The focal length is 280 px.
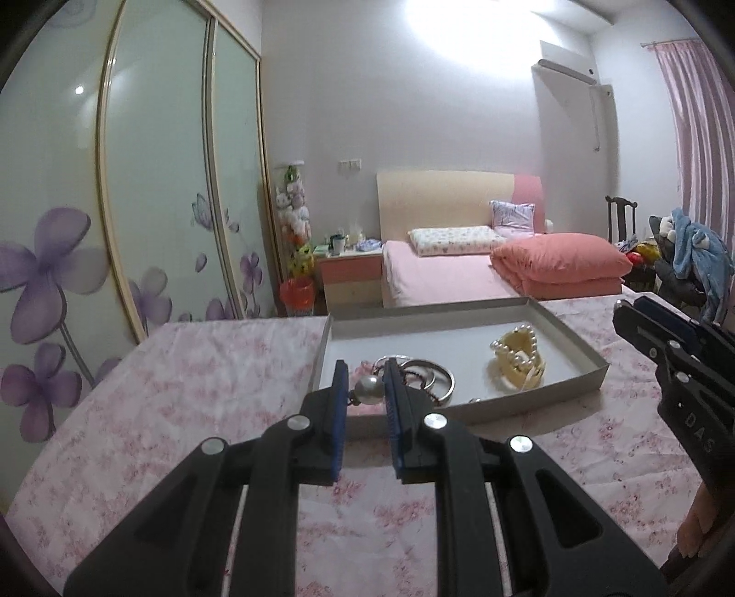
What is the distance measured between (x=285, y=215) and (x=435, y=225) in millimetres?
1171

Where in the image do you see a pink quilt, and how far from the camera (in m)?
(558, 269), 1.052 m

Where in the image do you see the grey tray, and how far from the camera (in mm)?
[542,396], 226 mm

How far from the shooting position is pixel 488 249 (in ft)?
5.865

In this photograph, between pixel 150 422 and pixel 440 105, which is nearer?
pixel 150 422

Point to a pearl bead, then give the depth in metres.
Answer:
[369, 389], 0.122 metres

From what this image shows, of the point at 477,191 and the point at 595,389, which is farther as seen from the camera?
the point at 477,191

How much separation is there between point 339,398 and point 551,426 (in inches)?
9.47

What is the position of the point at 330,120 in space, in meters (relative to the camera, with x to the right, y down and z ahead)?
(-0.291, -1.428, 1.909)

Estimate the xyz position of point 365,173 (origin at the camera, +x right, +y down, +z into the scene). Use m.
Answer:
(-0.006, -0.998, 2.080)

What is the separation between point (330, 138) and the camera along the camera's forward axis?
1.970 metres

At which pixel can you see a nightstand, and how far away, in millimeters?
[352,276], 2034 millimeters

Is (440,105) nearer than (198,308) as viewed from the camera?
No

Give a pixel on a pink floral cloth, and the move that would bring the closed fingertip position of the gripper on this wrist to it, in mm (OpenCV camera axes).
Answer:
[184, 368], offset (-272, 67, 219)

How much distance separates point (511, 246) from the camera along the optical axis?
1.336 metres

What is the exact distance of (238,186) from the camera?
1583 millimetres

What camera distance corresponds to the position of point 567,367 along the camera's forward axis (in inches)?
11.21

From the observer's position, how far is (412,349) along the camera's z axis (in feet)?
1.214

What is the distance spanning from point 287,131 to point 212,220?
3.694ft

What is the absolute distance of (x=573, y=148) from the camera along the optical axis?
1.907 metres

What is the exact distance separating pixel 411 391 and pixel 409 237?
217.1 cm

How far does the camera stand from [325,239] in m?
2.272

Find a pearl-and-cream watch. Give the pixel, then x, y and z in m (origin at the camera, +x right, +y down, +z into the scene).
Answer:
(517, 363), at (0.166, 0.070, 0.275)
